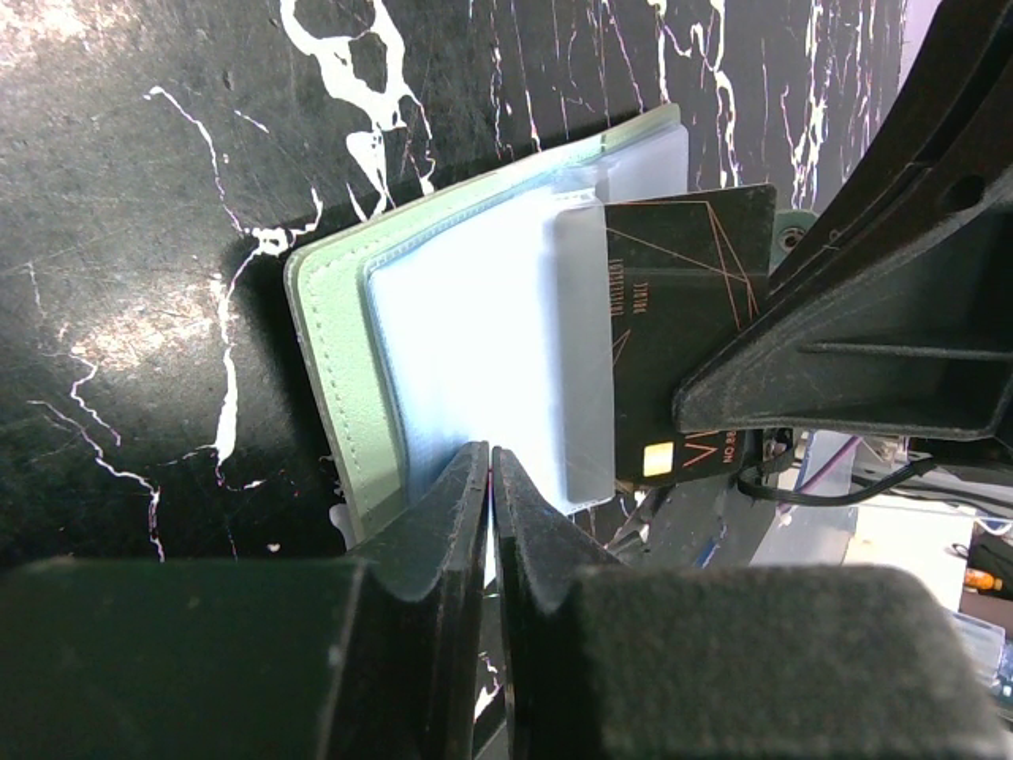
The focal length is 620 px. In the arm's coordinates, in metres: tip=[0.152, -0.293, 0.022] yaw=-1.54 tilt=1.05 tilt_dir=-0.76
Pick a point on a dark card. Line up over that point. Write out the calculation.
Dark card: at (697, 303)
Going straight down, the gripper lands at: (487, 460)
Offset right in the picture ≈ 0.040 m
Offset up in the picture ≈ 0.038 m
Picture right, in the arm's axes = (cos(yaw), sin(yaw)) = (cos(-1.54), sin(-1.54)) = (0.031, -1.000)
Picture up, in the arm's axes = (-sin(yaw), cos(yaw)) = (1.000, 0.031)
Move = offset right · picture right + offset up · picture up = 0.040 · (0.031, -1.000) + 0.038 · (1.000, 0.031) = (0.039, -0.039) m
New position = tip + move = (0.152, -0.293) + (0.039, -0.039) = (0.191, -0.332) m
Distance to move = √(0.039² + (-0.039)²) = 0.055 m
Lined up already (within 0.02 m)? 0.055 ≥ 0.02, so no
